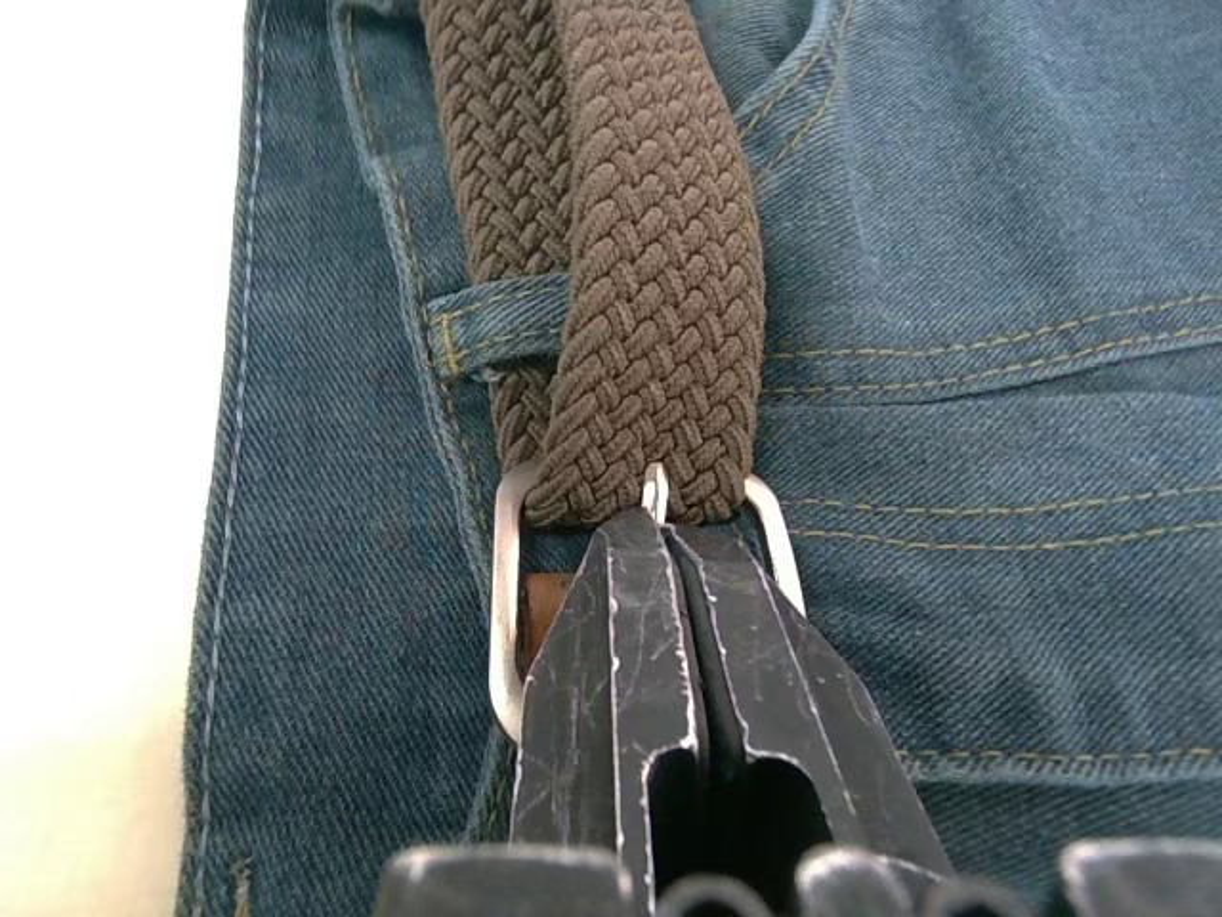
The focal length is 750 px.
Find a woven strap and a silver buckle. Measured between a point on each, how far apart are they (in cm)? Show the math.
Woven strap: at (583, 106), depth ≈ 10.6 cm
Silver buckle: at (516, 486), depth ≈ 10.2 cm
Gap across the image ≈ 5.5 cm
Depth gap = 10.6 - 10.2 = 0.4 cm
Total distance = √(gap across the image² + depth gap²) = √(5.5² + 0.4²) = 5.5 cm
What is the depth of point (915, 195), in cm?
13.4
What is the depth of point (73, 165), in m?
0.130
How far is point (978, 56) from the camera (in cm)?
14.9
